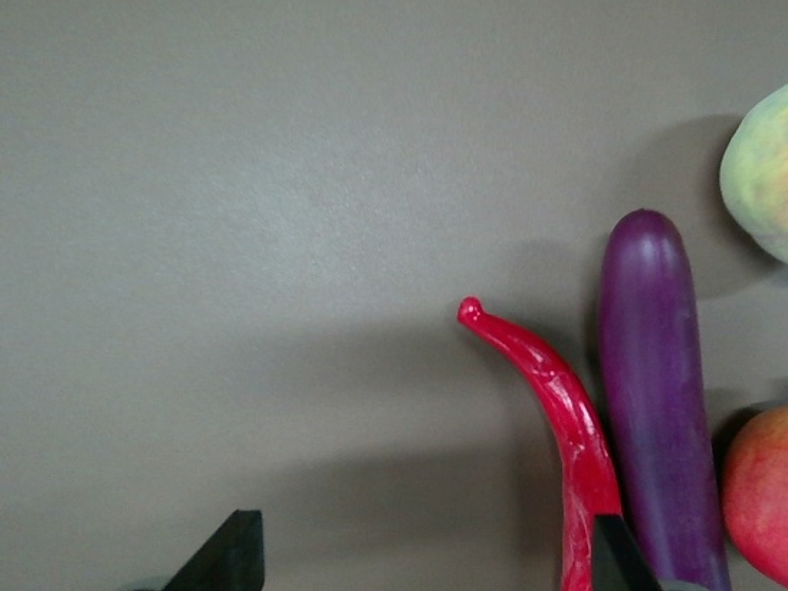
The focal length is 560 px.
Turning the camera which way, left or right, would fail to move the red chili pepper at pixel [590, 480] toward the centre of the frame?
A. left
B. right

A. left

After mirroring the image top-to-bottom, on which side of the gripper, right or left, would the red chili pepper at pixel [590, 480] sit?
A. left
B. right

B. right

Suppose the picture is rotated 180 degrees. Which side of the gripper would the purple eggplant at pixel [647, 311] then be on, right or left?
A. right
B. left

B. left

